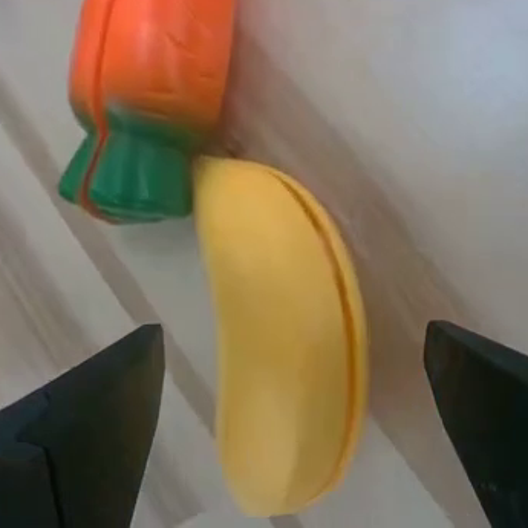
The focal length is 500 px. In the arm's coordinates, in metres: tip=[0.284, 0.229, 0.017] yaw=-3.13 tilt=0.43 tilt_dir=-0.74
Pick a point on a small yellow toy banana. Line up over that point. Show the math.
Small yellow toy banana: pixel (280, 345)
Where the gripper would land: (296, 339)
Gap right in the picture ≈ -0.003 m
Gap up in the picture ≈ -0.001 m
Picture right, in the arm's axes = (cos(yaw), sin(yaw)) = (cos(-3.13), sin(-3.13)) = (-1.000, -0.012)
Picture up, in the arm's axes = (-sin(yaw), cos(yaw)) = (0.012, -1.000)
Move = gap right × picture right + gap up × picture up = -0.003 × (-1.000, -0.012) + (-0.001) × (0.012, -1.000) = (0.003, 0.001) m
New position = tip + move = (0.284, 0.229) + (0.003, 0.001) = (0.287, 0.230) m
Distance to move = √(0.003² + 0.001²) = 0.003 m
Lined up already (within 0.02 m)? 0.003 < 0.02, so yes
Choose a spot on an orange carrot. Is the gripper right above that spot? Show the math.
Orange carrot: pixel (152, 60)
Where the gripper would land: (296, 339)
Gap right in the picture ≈ -0.031 m
Gap up in the picture ≈ 0.062 m
Picture right, in the arm's axes = (cos(yaw), sin(yaw)) = (cos(-3.13), sin(-3.13)) = (-1.000, -0.012)
Picture up, in the arm's axes = (-sin(yaw), cos(yaw)) = (0.012, -1.000)
Move = gap right × picture right + gap up × picture up = -0.031 × (-1.000, -0.012) + 0.062 × (0.012, -1.000) = (0.032, -0.062) m
New position = tip + move = (0.284, 0.229) + (0.032, -0.062) = (0.316, 0.167) m
Distance to move = √(0.032² + (-0.062)²) = 0.070 m
Lined up (within 0.02 m)? 0.070 ≥ 0.02, so no
